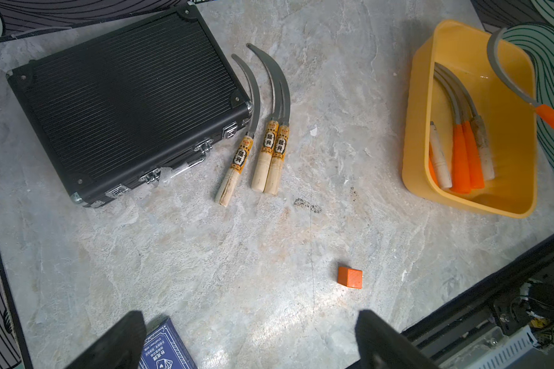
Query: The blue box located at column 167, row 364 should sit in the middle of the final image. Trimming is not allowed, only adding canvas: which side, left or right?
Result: left
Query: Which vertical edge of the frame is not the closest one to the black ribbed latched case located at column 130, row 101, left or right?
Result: right
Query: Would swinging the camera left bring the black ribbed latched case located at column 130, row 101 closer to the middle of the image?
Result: yes
